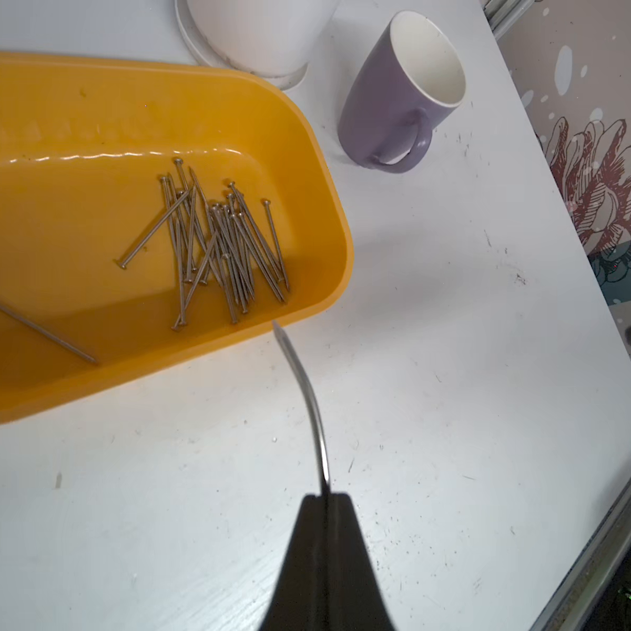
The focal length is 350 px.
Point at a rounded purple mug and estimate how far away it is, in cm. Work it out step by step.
Pixel: (407, 90)
Edges: (360, 70), (440, 121)
Size in pixels = √((440 - 360)² + (121 - 70)²) = 95 px
Real size ≈ 8.0 cm
Depth = focal length · real size / size in pixels = 350 · 8.0 / 95 = 29.5 cm
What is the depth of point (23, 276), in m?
0.208
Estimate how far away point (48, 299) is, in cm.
21.1
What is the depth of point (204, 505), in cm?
22.7
